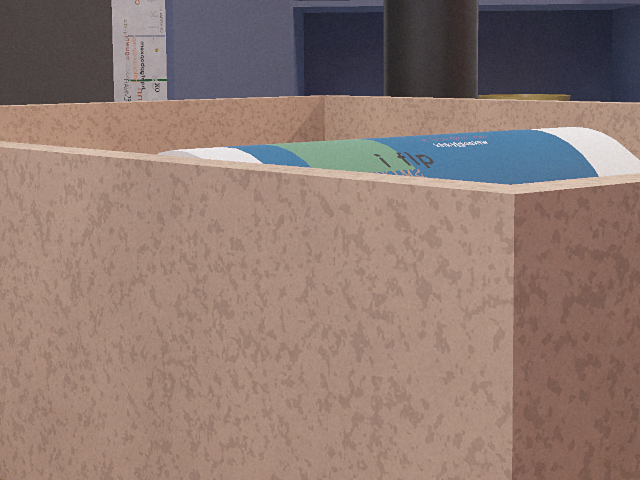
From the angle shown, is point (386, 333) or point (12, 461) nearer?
point (386, 333)

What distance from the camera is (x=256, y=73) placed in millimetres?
2163

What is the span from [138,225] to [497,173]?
0.484 feet

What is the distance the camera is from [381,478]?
0.222 metres

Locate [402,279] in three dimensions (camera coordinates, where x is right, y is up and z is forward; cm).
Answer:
(1.2, -0.6, 21.4)

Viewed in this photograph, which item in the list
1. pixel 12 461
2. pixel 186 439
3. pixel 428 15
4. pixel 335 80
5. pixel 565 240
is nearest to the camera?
pixel 565 240

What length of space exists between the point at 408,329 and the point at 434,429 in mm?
15

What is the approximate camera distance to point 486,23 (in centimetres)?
252.7

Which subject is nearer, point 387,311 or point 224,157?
point 387,311

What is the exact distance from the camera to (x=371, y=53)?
254.1 centimetres

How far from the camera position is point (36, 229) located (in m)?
0.301

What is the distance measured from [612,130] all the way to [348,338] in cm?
34.4

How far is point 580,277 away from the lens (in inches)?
8.10

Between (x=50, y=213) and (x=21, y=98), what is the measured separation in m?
0.605

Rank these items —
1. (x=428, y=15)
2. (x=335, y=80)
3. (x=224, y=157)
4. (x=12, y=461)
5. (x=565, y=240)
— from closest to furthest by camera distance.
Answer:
(x=565, y=240)
(x=12, y=461)
(x=224, y=157)
(x=428, y=15)
(x=335, y=80)

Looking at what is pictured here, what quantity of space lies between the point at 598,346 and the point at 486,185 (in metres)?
0.029

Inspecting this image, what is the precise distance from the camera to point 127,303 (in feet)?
0.904

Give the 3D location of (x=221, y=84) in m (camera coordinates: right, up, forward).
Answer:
(-0.144, 0.227, 2.098)

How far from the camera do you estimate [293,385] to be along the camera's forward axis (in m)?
0.237

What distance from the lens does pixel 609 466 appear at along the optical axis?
214 millimetres

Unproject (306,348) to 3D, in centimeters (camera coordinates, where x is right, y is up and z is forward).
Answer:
(-0.2, -1.8, 23.4)
